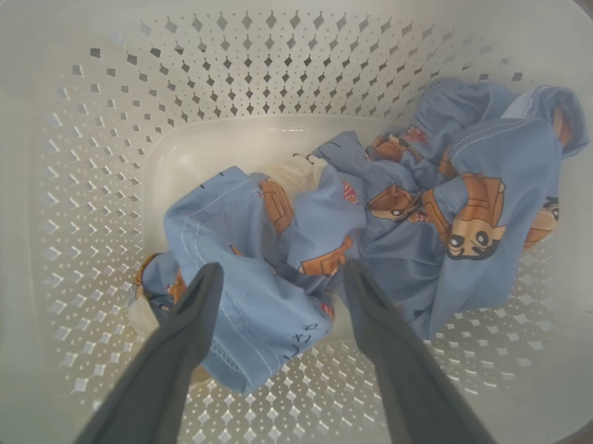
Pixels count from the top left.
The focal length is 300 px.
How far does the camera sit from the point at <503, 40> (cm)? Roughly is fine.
15
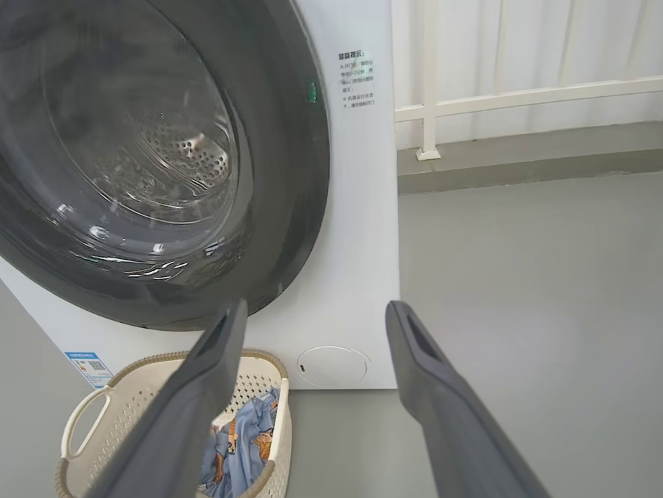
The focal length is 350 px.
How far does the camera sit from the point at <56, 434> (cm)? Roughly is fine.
57
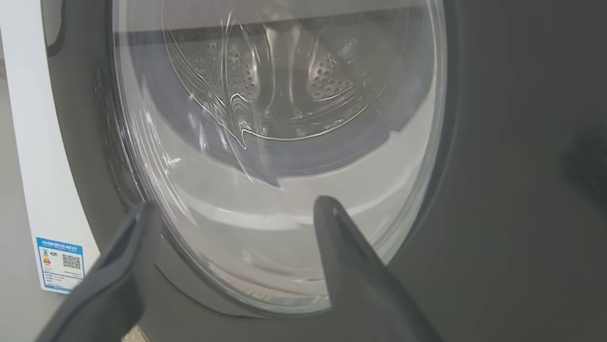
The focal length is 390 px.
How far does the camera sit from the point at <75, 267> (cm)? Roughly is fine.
52
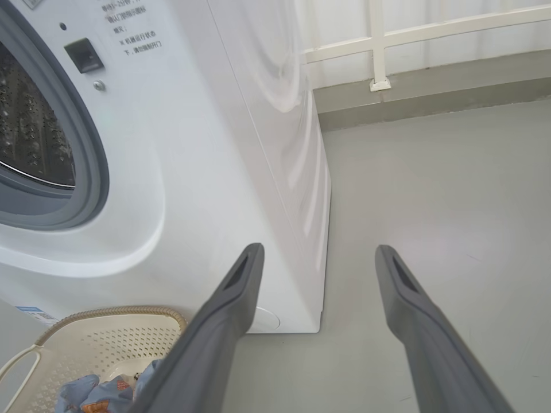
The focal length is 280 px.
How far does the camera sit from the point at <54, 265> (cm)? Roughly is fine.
44
